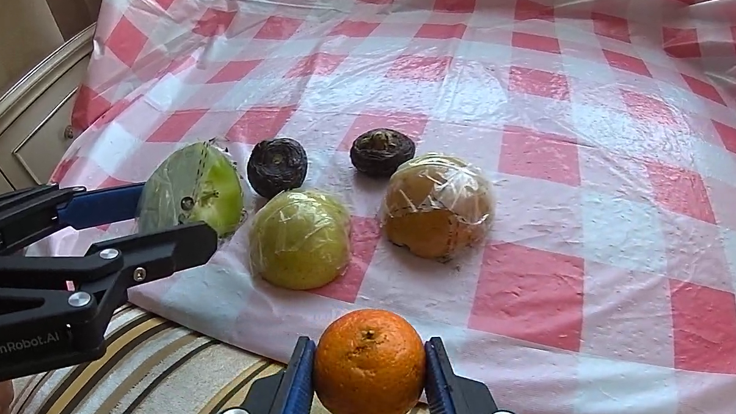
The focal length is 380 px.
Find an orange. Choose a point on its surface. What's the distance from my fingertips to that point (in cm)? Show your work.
Where the fingertips would meet: pixel (372, 360), depth: about 12.9 cm
Orange: pixel (368, 368), depth: about 10.2 cm
Ahead = object depth - fingertip depth = 10.2 - 12.9 = -2.7 cm
Right of the fingertips: about -0.1 cm
Down from the fingertips: about -0.5 cm
Distance = sqrt(ahead^2 + right^2 + down^2) = sqrt((-2.7)^2 + (-0.1)^2 + (-0.5)^2) = 2.7 cm
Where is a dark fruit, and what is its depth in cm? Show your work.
Pixel: (378, 153)
Opposite edges: (358, 169), (402, 133)
Size in pixels = sqrt((402 - 358)^2 + (169 - 133)^2) = 57 px
Actual size: about 3.7 cm
Distance from the camera = focal length * actual size / size in pixels = 380 * 3.7 / 57 = 24.7 cm
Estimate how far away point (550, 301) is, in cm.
17.0
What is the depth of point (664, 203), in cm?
19.3
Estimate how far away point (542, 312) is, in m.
0.168
